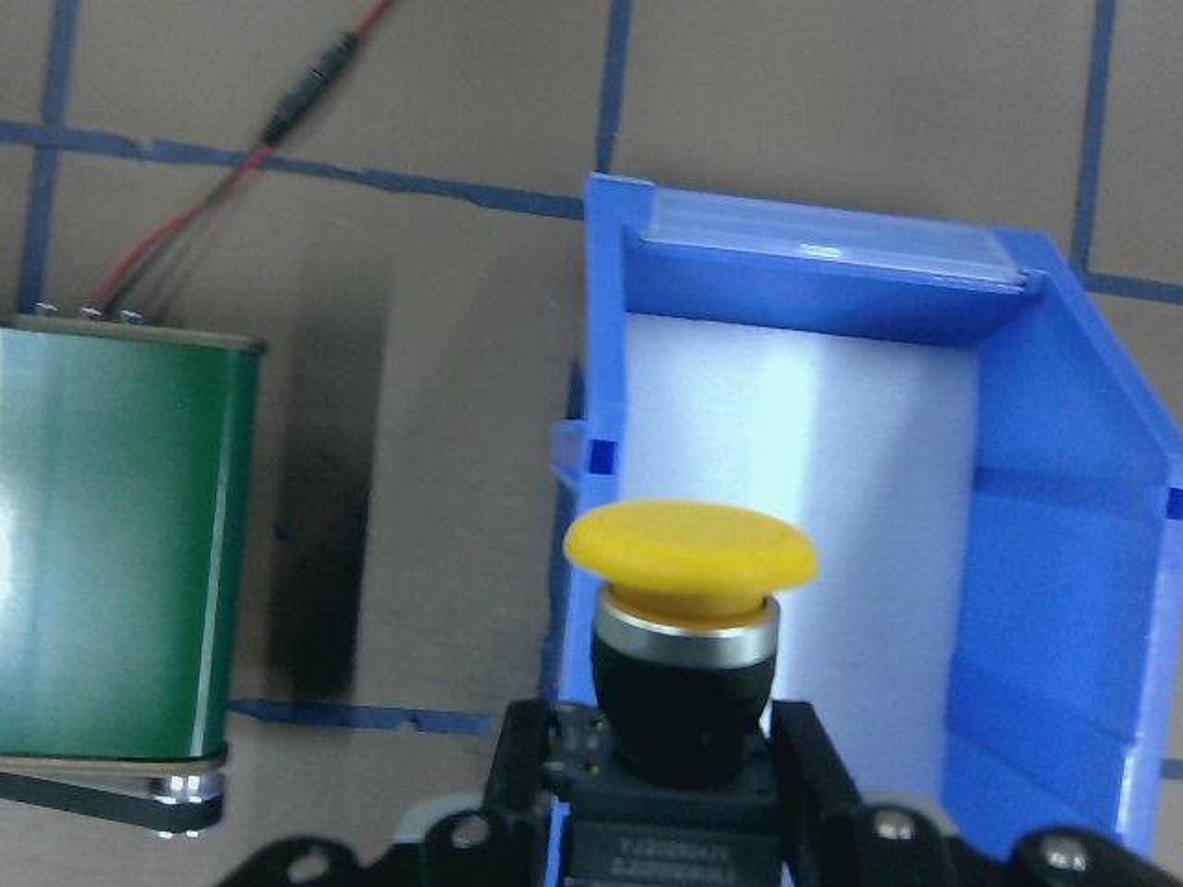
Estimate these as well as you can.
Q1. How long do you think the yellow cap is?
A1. 40 millimetres

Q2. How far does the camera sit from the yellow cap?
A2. 136 millimetres

